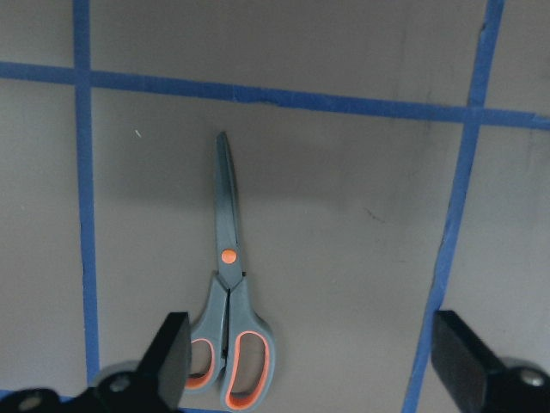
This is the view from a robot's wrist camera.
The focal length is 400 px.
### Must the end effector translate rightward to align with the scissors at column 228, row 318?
No

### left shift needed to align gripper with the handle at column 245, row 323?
Yes

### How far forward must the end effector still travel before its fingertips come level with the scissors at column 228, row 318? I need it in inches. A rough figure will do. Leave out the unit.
5

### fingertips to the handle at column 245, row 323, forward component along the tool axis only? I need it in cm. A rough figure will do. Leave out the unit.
11

